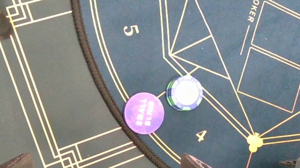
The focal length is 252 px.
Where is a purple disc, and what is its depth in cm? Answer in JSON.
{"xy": [144, 112], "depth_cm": 28.5}
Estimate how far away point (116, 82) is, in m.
0.282
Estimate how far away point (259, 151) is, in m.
0.323
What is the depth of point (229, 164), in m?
0.315
